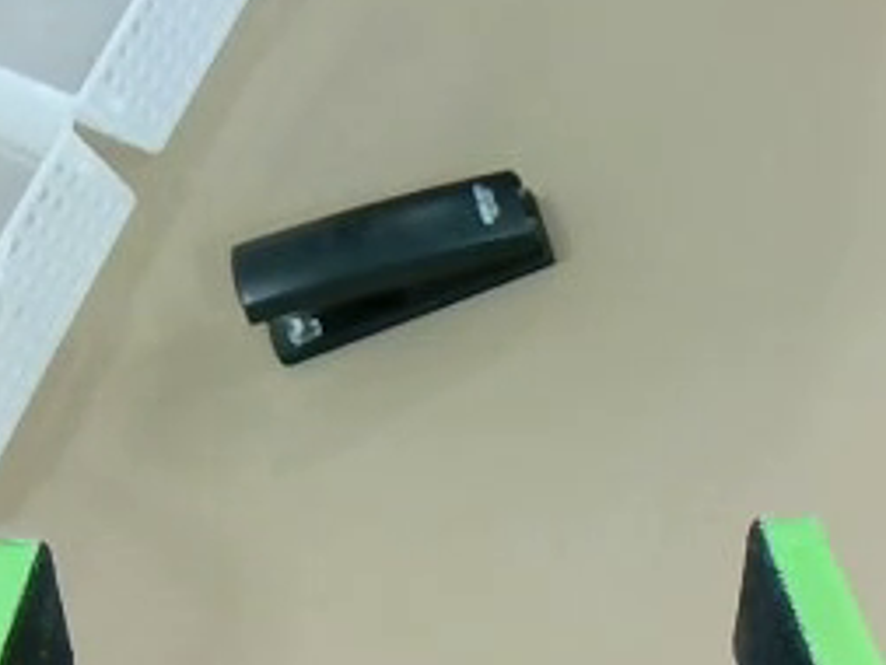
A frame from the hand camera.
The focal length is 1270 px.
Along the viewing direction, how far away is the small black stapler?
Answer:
~46.4 centimeters
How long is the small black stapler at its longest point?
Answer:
~11.2 centimeters
